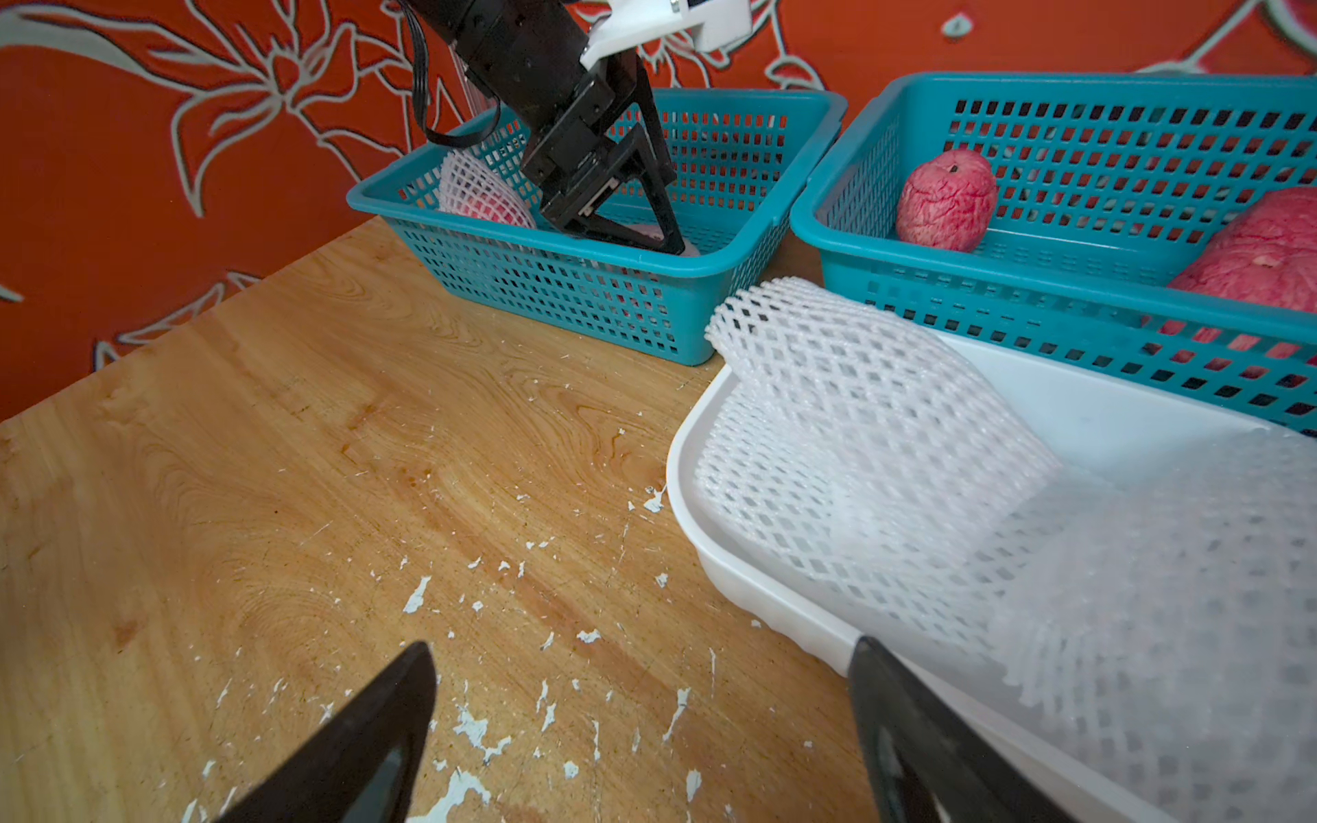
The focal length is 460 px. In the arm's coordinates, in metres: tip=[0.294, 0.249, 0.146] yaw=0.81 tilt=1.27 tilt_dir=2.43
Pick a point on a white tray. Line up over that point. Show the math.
White tray: at (749, 570)
Going straight down, the gripper lands at: (688, 785)
Offset right in the picture ~ 0.030 m
Offset up in the picture ~ 0.050 m
Picture right, in the arm's axes = (cos(yaw), sin(yaw)) = (cos(0.81), sin(0.81)) = (0.689, 0.724)
Picture up, in the arm's axes = (-sin(yaw), cos(yaw)) = (-0.724, 0.689)
Move = offset right * picture right + offset up * picture up = 0.030 * (0.689, 0.724) + 0.050 * (-0.724, 0.689) = (-0.016, 0.056) m
Goal = tip + move = (0.294, 0.249) + (-0.016, 0.056) = (0.278, 0.305) m
Length of the move = sqrt((-0.016)**2 + 0.056**2) = 0.058 m
Lined up before moving (within 0.02 m)? 0.058 >= 0.02, so no
